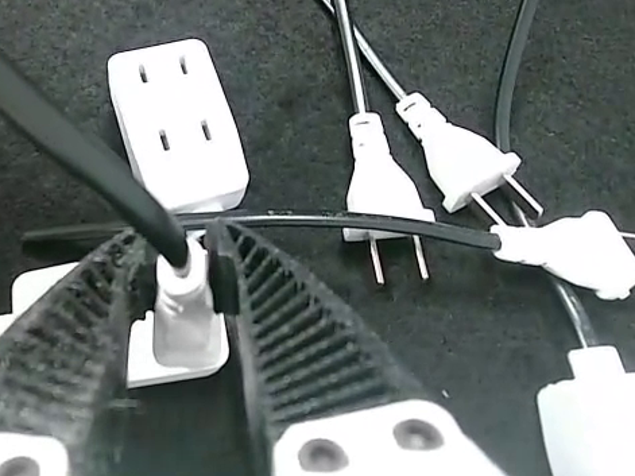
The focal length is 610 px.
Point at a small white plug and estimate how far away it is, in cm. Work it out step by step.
Location: (468, 169)
Endpoints: (430, 176), (493, 145)
Apparent size = √((493 − 430)² + (176 − 145)²) = 70 px
Actual size ≈ 2.0 cm
Depth = focal length × actual size ÷ apparent size = 610 × 2.0 ÷ 70 = 17.4 cm
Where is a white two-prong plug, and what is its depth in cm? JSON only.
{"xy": [380, 186], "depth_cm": 17.2}
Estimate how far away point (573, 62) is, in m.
0.22
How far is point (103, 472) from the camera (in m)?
0.09
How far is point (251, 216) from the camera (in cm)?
15.9
